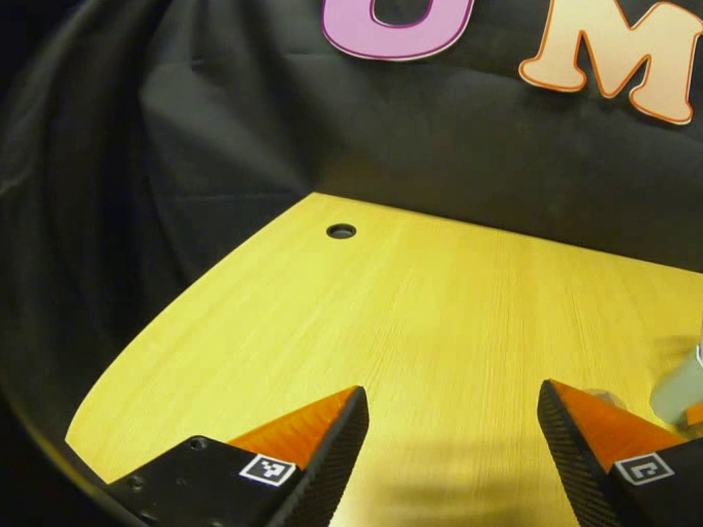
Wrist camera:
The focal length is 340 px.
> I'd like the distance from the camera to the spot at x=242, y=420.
28.1 centimeters
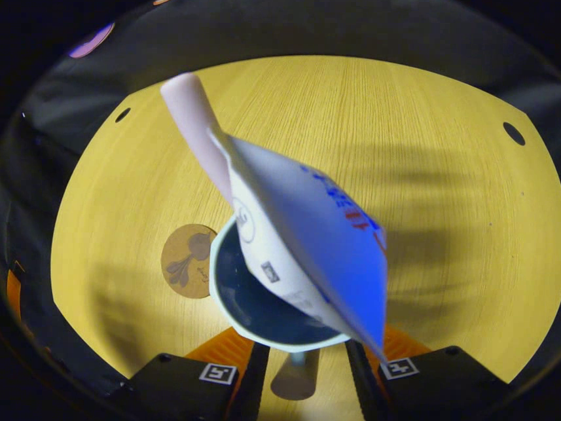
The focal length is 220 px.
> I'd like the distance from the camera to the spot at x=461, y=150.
17.5 centimeters
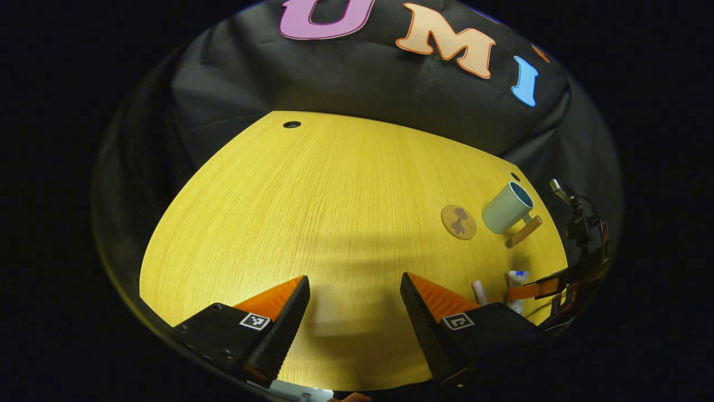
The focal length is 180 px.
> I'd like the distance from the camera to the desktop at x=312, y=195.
28.5 centimeters
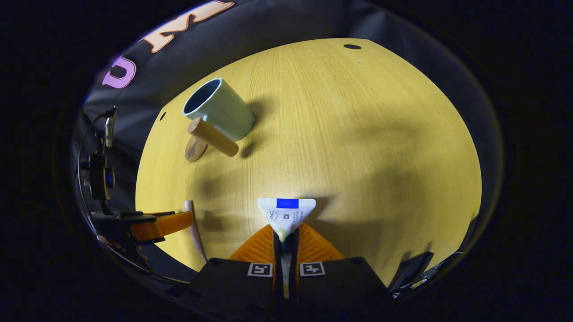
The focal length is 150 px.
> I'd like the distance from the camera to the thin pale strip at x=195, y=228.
20.4 centimeters
